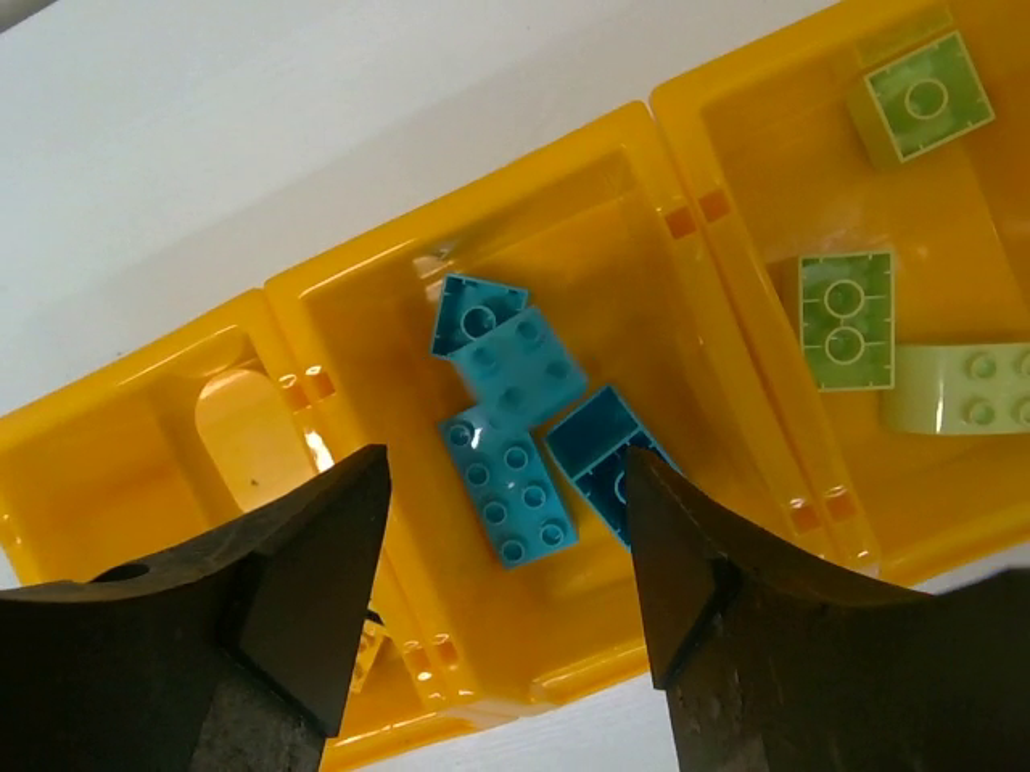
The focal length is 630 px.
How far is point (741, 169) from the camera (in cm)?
23.3
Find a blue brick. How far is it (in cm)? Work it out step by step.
Location: (523, 378)
Opposite edges: (494, 330), (549, 417)
Size in pixels = √((549 − 494)² + (417 − 330)²) = 103 px
Real size ≈ 3.8 cm
Distance from the camera = focal length × real size / size in pixels = 630 × 3.8 / 103 = 23.2 cm
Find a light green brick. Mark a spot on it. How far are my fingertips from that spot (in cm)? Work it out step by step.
Where the fingertips would meet: pixel (504, 462), depth ≈ 14.9 cm
Light green brick: pixel (956, 390), depth ≈ 21.6 cm
Forward = object depth − fingertip depth = 21.6 − 14.9 = 6.7 cm
Right of the fingertips ≈ 15.4 cm
Down from the fingertips ≈ -1.6 cm
Straight-line distance = √(forward² + right² + down²) = √(6.7² + 15.4² + (-1.6)²) = 16.9 cm
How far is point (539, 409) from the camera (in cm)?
23.1
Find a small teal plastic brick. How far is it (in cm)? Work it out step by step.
Location: (506, 478)
Opposite edges: (472, 409), (543, 557)
Size in pixels = √((543 − 472)² + (557 − 409)²) = 164 px
Real size ≈ 6.2 cm
Distance from the camera = focal length × real size / size in pixels = 630 × 6.2 / 164 = 23.8 cm
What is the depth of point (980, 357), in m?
0.21
